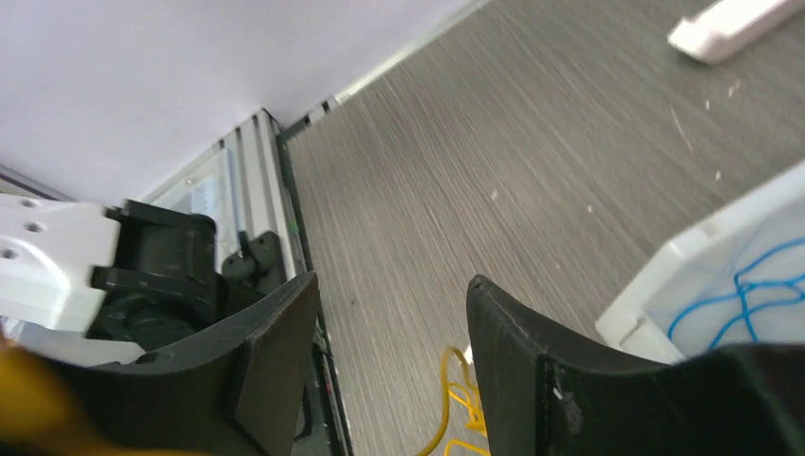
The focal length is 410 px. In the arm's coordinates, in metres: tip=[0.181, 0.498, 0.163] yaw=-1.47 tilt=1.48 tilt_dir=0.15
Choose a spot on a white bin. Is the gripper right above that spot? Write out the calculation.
White bin: pixel (714, 294)
Going straight down, the gripper lands at: (494, 376)
Offset right in the picture ≈ 0.126 m
Offset up in the picture ≈ 0.024 m
Picture right, in the arm's axes = (cos(yaw), sin(yaw)) = (cos(-1.47), sin(-1.47)) = (0.101, -0.995)
Picture up, in the arm's axes = (-sin(yaw), cos(yaw)) = (0.995, 0.101)
Move = offset right × picture right + offset up × picture up = 0.126 × (0.101, -0.995) + 0.024 × (0.995, 0.101) = (0.037, -0.123) m
Target = tip + move = (0.181, 0.498) + (0.037, -0.123) = (0.218, 0.375) m
Distance to move = √(0.037² + (-0.123)²) = 0.128 m
Lined up (within 0.02 m)? 0.128 ≥ 0.02, so no
